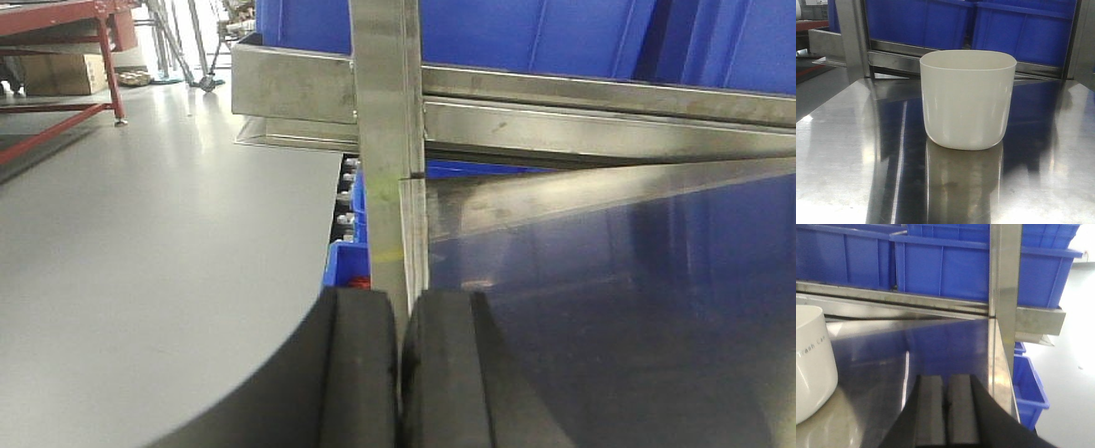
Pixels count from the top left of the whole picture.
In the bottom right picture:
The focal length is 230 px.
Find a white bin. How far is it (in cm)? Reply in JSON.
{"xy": [810, 368], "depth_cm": 27.0}
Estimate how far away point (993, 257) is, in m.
0.484
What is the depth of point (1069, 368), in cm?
155.1
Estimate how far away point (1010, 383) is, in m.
0.318
